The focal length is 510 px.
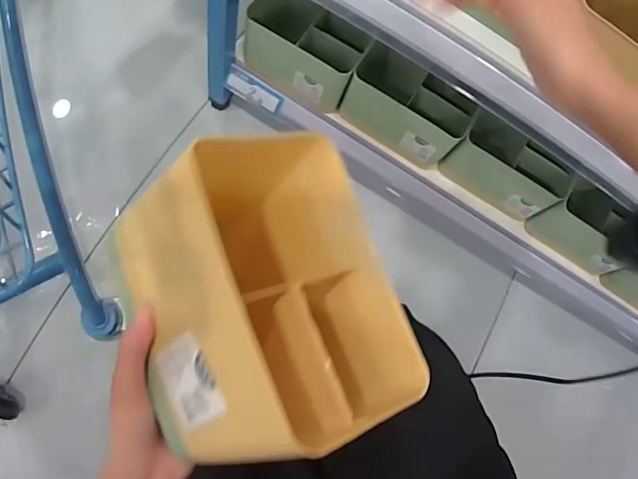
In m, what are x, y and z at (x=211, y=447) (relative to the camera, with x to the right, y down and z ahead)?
(-0.058, 0.111, 0.251)

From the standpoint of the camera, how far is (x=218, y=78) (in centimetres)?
72.8

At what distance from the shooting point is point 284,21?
640 mm

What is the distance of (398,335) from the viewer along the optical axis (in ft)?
0.920

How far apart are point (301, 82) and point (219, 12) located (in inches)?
5.99

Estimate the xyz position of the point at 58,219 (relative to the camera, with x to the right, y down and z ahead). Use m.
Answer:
(-0.285, -0.012, 0.509)

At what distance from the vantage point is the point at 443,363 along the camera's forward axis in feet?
1.419

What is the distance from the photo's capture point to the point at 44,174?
0.491m

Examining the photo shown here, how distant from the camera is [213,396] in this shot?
0.804ft

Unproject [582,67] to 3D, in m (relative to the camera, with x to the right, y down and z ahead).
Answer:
(0.134, -0.084, 0.224)

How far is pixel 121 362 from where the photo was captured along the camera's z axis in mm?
275

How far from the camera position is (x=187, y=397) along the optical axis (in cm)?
26.1

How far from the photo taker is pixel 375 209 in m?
0.828
